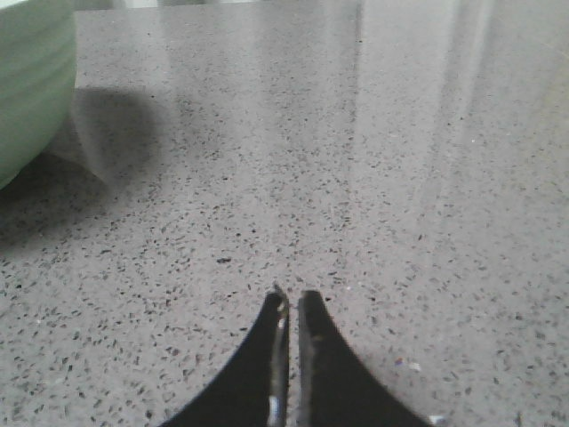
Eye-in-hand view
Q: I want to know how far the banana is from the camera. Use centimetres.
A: Not found.
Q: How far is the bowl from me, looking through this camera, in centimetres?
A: Around 18.9 cm.
